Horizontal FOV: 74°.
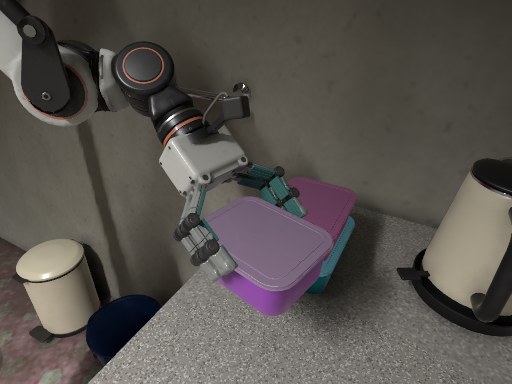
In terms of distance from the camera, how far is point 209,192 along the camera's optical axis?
40.29 inches

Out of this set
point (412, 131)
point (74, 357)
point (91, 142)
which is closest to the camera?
point (412, 131)

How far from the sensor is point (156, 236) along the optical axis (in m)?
1.265

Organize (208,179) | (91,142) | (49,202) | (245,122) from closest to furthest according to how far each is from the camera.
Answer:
(208,179) < (245,122) < (91,142) < (49,202)

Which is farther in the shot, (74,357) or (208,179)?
(74,357)

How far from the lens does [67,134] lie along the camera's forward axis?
1.245 m

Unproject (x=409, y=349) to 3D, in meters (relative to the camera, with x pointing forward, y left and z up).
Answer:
(0.472, -0.214, -0.220)

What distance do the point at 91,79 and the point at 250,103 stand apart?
1.547 feet

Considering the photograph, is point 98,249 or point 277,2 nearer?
point 277,2

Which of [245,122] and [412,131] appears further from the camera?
[245,122]

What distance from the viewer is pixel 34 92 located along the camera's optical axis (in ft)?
1.189

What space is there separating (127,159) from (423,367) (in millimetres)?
1014

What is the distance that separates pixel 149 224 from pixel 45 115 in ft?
2.921

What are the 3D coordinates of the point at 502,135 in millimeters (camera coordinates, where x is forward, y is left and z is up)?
(601, -438, 100)

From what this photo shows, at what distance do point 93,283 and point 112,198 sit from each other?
20.61 inches

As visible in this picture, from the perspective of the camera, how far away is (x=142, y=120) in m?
1.023

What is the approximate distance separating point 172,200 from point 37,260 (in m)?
0.691

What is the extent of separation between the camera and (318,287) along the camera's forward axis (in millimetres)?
538

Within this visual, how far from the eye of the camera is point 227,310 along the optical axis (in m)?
0.523

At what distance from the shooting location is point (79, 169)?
1.312 m

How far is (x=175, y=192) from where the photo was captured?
1.099m

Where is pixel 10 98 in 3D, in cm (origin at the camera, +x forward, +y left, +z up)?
(132.1, 95.9, 36.5)

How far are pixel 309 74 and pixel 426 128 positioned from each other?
25.9 centimetres
